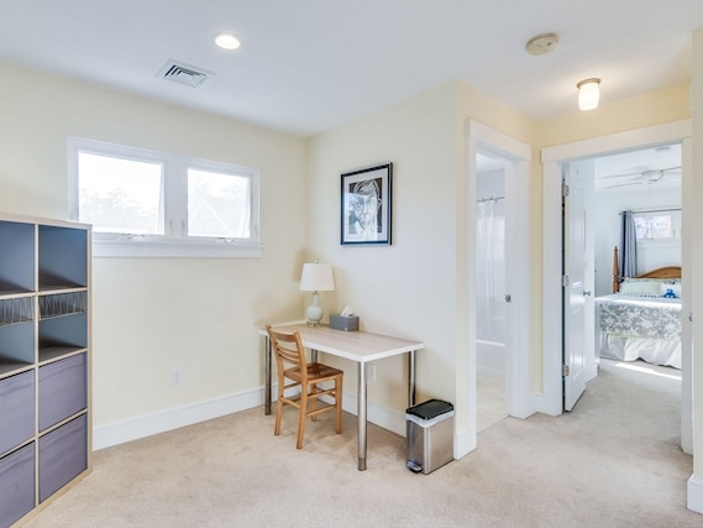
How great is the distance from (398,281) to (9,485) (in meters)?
2.38

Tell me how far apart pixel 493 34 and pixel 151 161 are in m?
2.32

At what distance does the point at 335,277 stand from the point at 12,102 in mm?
2408

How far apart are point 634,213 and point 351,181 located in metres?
5.56

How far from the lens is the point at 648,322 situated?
15.0ft

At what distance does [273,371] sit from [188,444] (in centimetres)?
94

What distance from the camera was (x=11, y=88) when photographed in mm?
2175

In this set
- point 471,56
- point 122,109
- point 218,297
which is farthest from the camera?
point 218,297

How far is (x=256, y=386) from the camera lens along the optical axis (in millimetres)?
3286

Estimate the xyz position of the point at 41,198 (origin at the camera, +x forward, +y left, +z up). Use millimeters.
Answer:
(2260, 1858, 392)

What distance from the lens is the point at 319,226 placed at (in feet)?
11.6

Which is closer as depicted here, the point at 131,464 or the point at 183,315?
the point at 131,464

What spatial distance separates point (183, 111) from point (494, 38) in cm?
216

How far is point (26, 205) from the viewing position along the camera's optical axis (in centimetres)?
221

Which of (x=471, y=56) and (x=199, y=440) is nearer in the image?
(x=471, y=56)

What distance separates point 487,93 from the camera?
2663 mm

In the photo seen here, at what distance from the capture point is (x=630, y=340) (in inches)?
184

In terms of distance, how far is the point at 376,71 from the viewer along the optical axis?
2.35 meters

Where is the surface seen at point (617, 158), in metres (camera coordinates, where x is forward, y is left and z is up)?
(4.55, -3.00, 1.19)

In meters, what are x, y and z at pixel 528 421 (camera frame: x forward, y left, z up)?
(3.06, -1.36, -1.21)

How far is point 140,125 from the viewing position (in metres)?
2.65

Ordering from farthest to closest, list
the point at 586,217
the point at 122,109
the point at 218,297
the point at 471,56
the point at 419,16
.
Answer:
the point at 586,217, the point at 218,297, the point at 122,109, the point at 471,56, the point at 419,16

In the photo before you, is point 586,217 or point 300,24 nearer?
point 300,24
